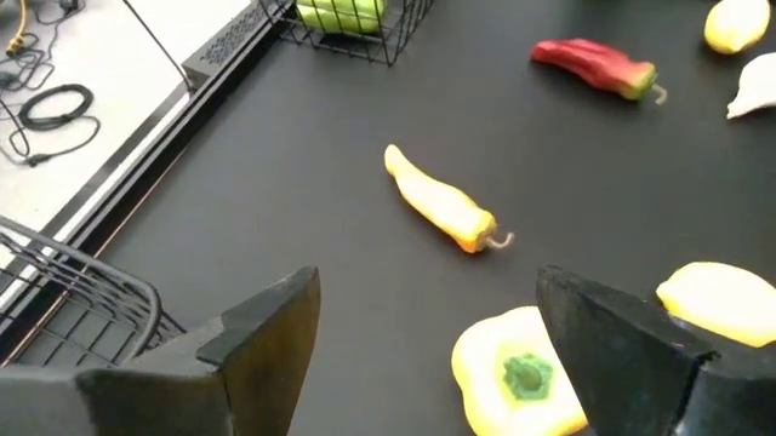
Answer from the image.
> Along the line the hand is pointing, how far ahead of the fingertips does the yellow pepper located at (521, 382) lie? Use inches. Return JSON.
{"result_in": 2.8}
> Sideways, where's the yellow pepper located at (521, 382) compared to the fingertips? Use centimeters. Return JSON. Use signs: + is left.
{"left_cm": -5.9}
